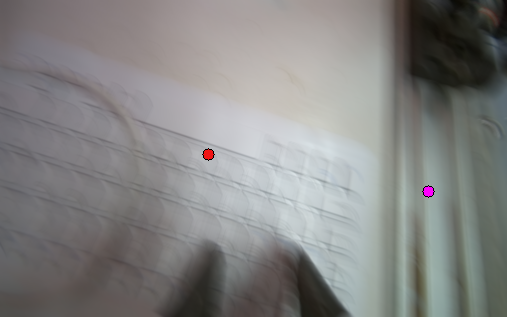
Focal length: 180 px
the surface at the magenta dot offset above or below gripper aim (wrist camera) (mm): up 10
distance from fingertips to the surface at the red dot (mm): 61
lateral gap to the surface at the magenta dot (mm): right 124
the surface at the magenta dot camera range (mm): 126
